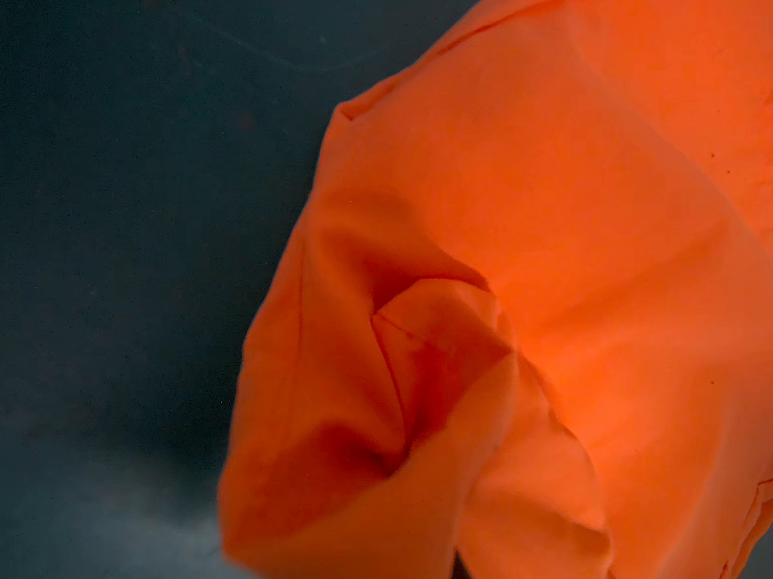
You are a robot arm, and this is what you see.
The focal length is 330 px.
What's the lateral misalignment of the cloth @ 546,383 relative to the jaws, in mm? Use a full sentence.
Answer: Compared with the fingertips, the cloth @ 546,383 sits off to the side by 63mm to the right.
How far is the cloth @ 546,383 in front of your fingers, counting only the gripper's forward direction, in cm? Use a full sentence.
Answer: Ignoring sideways offset, the cloth @ 546,383 is ahead of the fingertips along the gripper's pointing direction by 4.3cm.
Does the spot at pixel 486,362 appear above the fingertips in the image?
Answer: Yes.
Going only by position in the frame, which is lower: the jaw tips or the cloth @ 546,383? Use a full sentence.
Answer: The jaw tips are lower in the frame.
